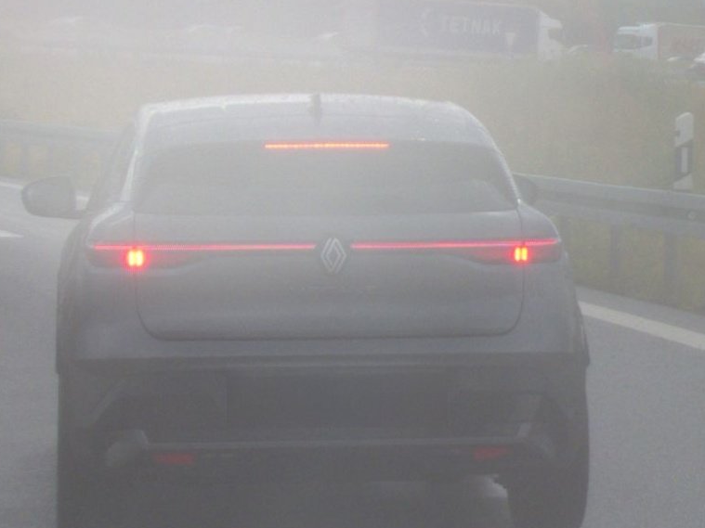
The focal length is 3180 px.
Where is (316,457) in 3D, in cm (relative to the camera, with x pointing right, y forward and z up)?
(-11, 956, -58)

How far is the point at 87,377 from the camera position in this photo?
950 cm

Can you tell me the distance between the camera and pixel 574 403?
962 centimetres

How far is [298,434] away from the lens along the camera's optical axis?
962 centimetres

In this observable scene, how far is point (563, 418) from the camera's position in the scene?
9620 millimetres

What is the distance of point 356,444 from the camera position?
958 centimetres

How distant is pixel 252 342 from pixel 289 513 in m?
0.52

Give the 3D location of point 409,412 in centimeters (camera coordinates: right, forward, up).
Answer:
(17, 954, -44)

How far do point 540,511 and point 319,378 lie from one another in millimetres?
785

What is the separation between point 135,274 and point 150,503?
2.24ft

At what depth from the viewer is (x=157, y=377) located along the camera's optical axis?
31.3ft

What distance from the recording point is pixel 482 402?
9.64 m

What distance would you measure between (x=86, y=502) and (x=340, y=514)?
76cm

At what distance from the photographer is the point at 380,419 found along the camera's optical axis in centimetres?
960

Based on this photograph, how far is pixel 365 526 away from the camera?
956 cm

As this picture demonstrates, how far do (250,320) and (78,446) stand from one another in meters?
0.63

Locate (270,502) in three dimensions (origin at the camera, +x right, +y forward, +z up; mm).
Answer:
(-244, 9551, -708)

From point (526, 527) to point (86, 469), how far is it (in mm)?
1332
